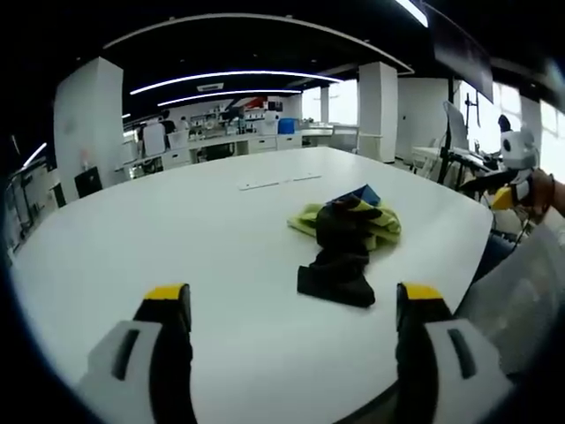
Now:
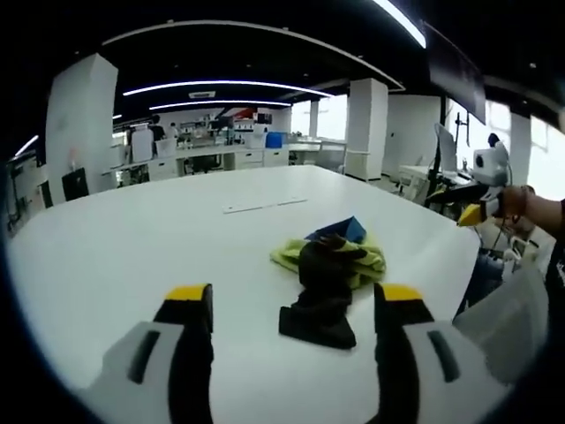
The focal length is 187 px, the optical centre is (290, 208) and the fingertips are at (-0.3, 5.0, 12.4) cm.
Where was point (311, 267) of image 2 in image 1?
[327, 227]
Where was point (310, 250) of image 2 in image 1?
[326, 211]
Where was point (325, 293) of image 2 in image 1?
[341, 249]
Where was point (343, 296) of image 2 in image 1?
[359, 253]
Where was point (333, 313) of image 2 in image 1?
[350, 269]
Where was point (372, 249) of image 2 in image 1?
[387, 210]
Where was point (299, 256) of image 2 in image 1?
[316, 219]
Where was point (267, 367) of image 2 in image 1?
[284, 327]
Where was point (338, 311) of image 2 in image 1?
[355, 268]
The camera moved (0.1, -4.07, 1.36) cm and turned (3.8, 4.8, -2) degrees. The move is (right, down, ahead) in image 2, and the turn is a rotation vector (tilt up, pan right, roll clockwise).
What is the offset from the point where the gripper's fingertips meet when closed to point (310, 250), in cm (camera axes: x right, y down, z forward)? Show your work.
Same point in image 1: (326, 211)
Lens distortion: small
With the camera's turn undone = (326, 211) rotated by (-3.8, -4.8, 2) degrees = (310, 224)
Disparity in y = 224 - 250 = -26 px
Pixels from centre = 224 - 208 = 16 px
Depth = (focal length × move down - pixels from centre × move ahead) / disparity = (187 × (-4.07) - 16 × 1.36) / (-26) = (-761.09 - 21.76) / (-26) = -782.85 / (-26) = 30.1 cm
Right of the camera = (x - centre x) × depth / focal length = (310 - 290) × 30.1 / 187 = 3.2 cm
Down from the camera = (y - centre y) × depth / focal length = (250 - 208) × 30.1 / 187 = 6.8 cm
Offset = (right, down, depth) - fingertips = (3.2, 6.8, 30.1) - (-0.3, 5.0, 12.4) = (3.5, 1.8, 17.7) cm
Between the fingers? no
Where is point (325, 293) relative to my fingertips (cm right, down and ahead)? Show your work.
Same point in image 1: (341, 249)
Lens distortion: too large to triangulate
Depth by eye ≈ 24.9 cm
Right of the camera ≈ 5.0 cm
Down from the camera ≈ 12.5 cm
Offset = (right, down, depth) - fingertips = (5.0, 12.5, 24.9) - (-0.3, 5.0, 12.4) = (5.3, 7.5, 12.5) cm
Between the fingers? no
